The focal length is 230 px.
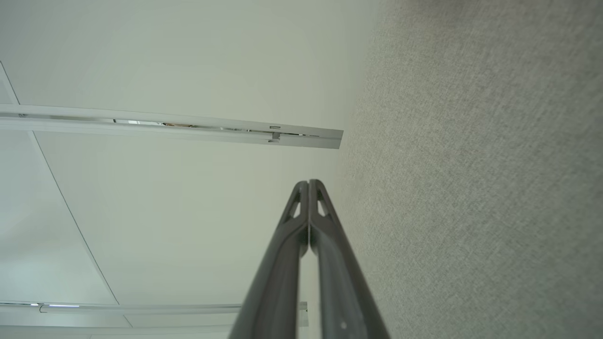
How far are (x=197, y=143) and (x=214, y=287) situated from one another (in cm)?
79.0

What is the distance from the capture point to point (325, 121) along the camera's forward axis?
77.2cm

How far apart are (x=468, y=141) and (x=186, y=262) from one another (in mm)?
1193

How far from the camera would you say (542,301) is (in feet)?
0.351

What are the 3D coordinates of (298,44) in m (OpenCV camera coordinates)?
(-0.008, -0.347, 0.648)

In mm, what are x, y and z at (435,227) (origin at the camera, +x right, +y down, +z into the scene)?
(102, 45, 175)

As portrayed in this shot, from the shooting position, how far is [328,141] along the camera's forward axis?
2.657 ft

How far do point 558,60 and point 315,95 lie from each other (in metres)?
0.649

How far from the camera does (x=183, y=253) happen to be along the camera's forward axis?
1.022m

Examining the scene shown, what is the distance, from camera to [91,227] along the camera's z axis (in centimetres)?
90.7

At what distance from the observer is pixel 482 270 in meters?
0.138

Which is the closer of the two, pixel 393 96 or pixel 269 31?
pixel 393 96

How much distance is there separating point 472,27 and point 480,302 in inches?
7.05

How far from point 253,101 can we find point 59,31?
540 millimetres

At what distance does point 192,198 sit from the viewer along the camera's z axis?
88.5 centimetres

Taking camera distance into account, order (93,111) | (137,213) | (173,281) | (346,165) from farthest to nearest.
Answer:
(173,281), (137,213), (93,111), (346,165)

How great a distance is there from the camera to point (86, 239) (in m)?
0.935

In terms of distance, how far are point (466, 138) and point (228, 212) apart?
0.895 meters

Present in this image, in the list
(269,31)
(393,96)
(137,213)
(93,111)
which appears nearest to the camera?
(393,96)

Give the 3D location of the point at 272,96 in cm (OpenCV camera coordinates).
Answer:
(-8.9, -22.3, 71.7)

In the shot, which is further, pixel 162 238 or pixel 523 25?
pixel 162 238

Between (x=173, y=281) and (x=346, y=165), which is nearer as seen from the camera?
(x=346, y=165)

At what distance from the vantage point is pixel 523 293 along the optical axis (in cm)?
11.5
